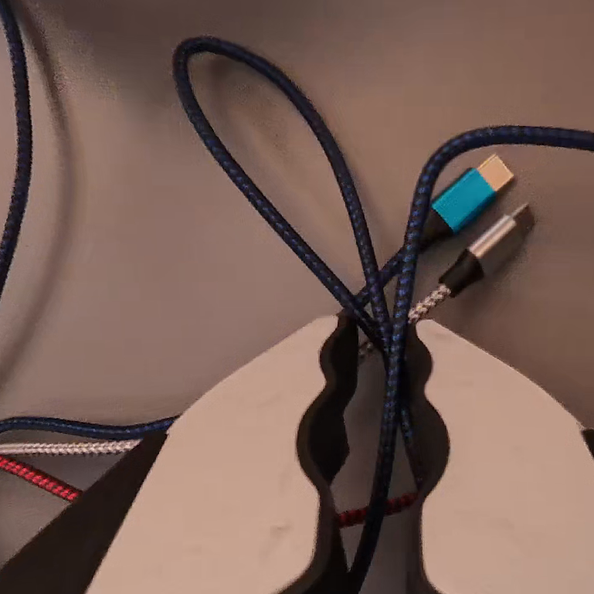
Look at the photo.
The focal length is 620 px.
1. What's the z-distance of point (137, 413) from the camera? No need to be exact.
Roughly 17 cm from the viewpoint.
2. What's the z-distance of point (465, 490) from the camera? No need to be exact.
Roughly 8 cm from the viewpoint.
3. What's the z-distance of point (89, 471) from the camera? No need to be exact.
Roughly 17 cm from the viewpoint.
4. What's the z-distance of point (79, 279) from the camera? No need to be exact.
Roughly 18 cm from the viewpoint.
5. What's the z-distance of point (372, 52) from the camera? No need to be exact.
Roughly 16 cm from the viewpoint.
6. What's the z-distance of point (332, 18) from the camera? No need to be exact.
Roughly 17 cm from the viewpoint.
